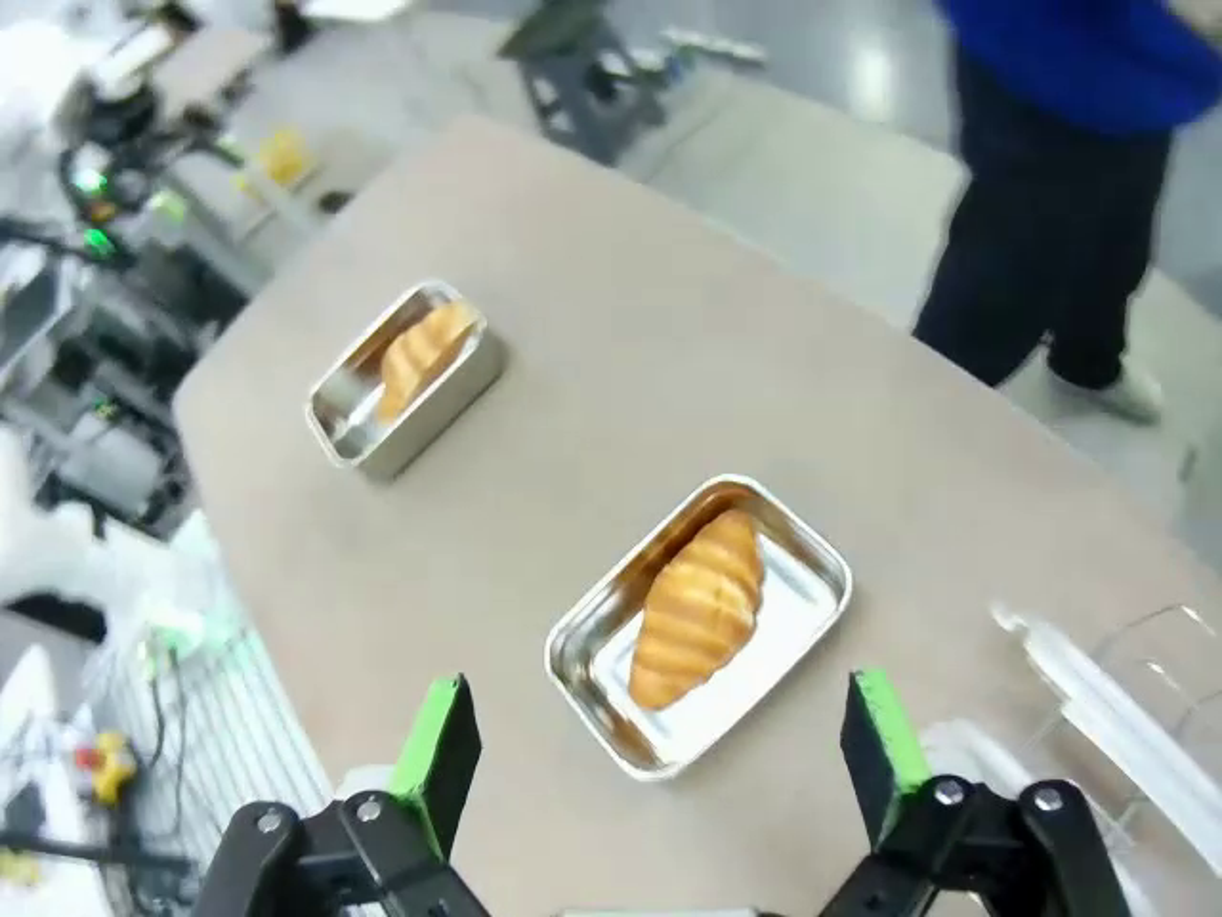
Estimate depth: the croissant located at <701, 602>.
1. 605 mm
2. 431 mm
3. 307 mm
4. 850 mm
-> 2. 431 mm
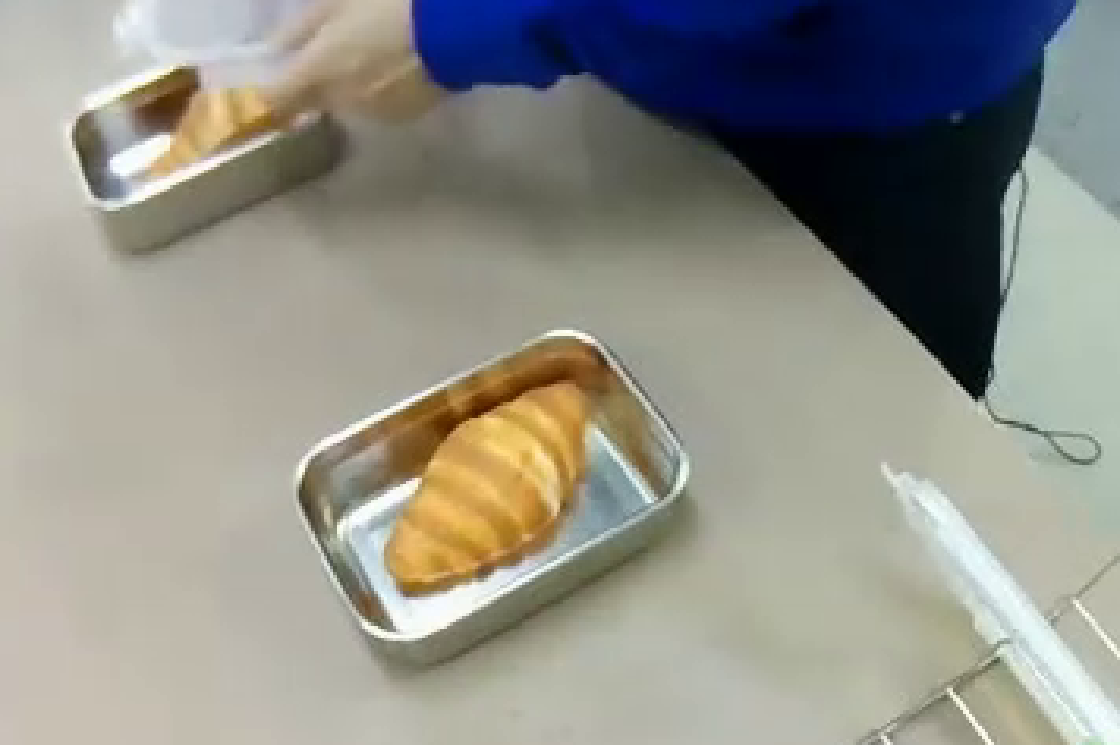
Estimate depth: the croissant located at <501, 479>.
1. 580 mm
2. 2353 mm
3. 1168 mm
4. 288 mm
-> 1. 580 mm
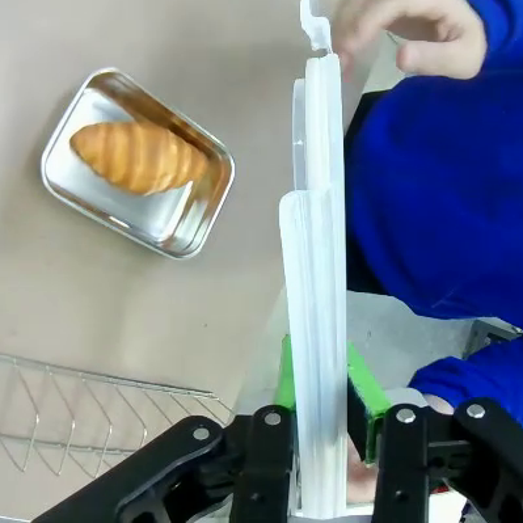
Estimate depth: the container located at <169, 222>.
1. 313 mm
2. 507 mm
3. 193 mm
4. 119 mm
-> 2. 507 mm
